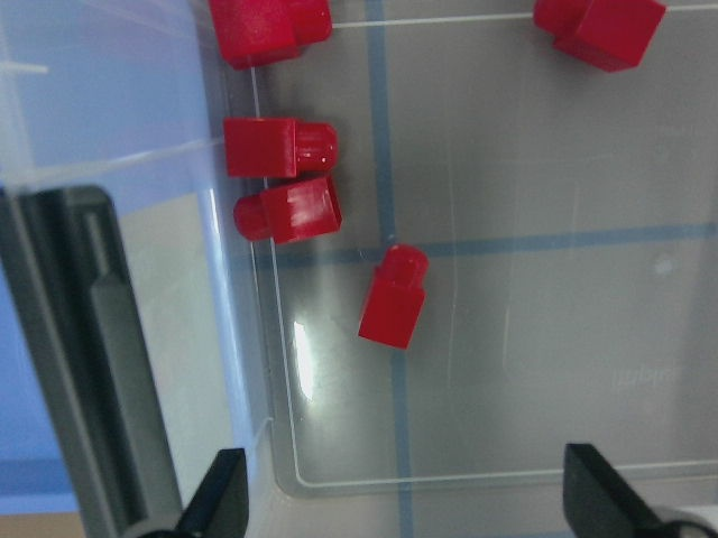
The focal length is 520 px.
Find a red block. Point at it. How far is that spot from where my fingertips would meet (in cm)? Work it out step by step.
Where the fingertips would meet: pixel (402, 457), depth ~ 16.0 cm
Red block: pixel (395, 302), depth ~ 30.0 cm
Forward = object depth - fingertip depth = 30.0 - 16.0 = 14.0 cm
Right of the fingertips ~ 0.7 cm
Down from the fingertips ~ -4.0 cm
Distance = sqrt(forward**2 + right**2 + down**2) = sqrt(14.0**2 + 0.7**2 + (-4.0)**2) = 14.6 cm
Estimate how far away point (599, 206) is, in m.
0.324
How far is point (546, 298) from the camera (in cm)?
34.1
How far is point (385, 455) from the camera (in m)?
0.373
